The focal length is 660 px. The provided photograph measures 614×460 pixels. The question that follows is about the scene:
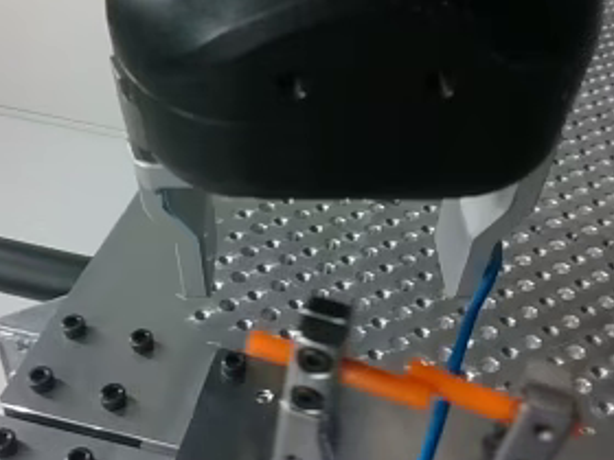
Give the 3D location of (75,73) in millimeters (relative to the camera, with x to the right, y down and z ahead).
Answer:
(-536, -363, 1536)

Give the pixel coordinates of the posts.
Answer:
[305, 401]

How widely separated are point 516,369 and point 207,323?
141 millimetres

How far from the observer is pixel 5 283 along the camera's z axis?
0.355m

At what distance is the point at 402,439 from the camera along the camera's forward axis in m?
0.266

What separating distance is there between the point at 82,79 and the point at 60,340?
1388 millimetres

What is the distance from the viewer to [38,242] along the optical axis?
1.329m

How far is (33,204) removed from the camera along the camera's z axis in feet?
4.626

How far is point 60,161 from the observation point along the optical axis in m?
1.535

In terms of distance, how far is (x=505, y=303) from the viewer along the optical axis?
0.336 metres

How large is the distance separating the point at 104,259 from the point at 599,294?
0.828ft

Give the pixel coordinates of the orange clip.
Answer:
[378, 371]

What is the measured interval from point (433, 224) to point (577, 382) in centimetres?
11.5

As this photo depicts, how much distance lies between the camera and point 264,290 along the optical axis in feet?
1.055

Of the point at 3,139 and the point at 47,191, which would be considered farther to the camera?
the point at 3,139

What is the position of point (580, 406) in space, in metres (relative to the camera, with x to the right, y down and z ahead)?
(0.118, 0.076, 0.292)

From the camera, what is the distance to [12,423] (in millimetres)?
247

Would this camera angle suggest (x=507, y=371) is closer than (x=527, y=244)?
Yes

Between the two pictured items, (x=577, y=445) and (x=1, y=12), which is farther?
(x=1, y=12)
